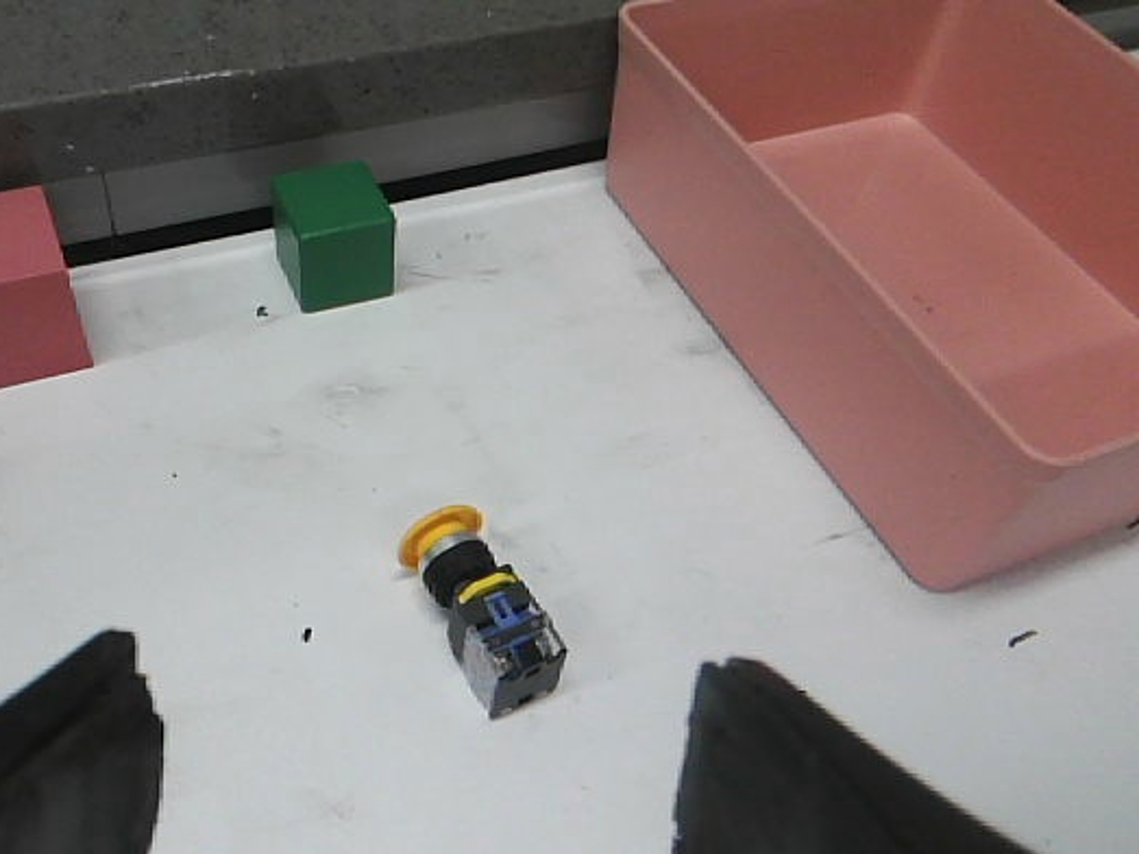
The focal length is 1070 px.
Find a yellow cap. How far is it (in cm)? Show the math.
Location: (449, 521)
Edges: (398, 555), (476, 507)
Span in pixels = sqrt((476 - 398)^2 + (555 - 507)^2) = 92 px
Actual span: about 3.6 cm
Distance from the camera = focal length * actual span / span in pixels = 1070 * 3.6 / 92 = 41.9 cm
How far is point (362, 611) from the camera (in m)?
0.42
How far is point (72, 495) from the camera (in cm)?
44.9
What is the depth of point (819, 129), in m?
0.65
